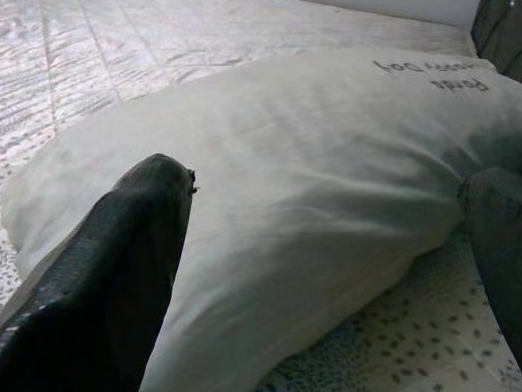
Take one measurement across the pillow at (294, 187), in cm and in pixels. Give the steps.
True size ≈ 25.0 cm
Edges: (213, 76), (374, 296)
Size in the image = √((374 − 213)² + (296 − 76)²) = 273 px
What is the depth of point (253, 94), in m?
0.365
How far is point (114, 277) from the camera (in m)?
0.061
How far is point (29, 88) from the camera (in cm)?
67.3
